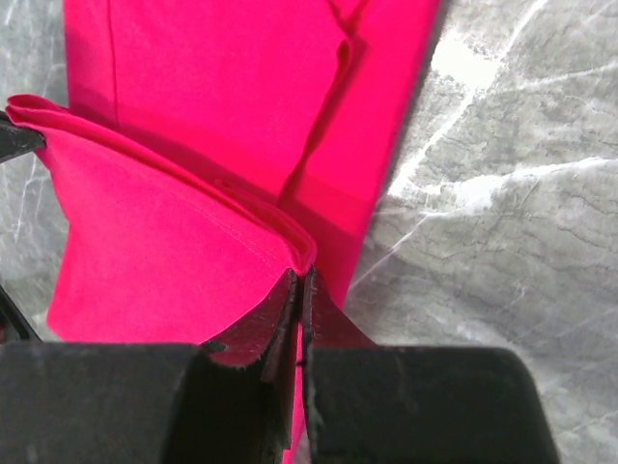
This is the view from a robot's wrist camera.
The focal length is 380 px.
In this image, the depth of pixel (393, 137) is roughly 158 millimeters.
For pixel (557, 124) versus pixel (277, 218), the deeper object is pixel (277, 218).
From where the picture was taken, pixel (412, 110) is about 154 millimeters away.
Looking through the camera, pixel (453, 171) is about 151 millimeters away.
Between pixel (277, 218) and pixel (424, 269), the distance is 72 millimeters.
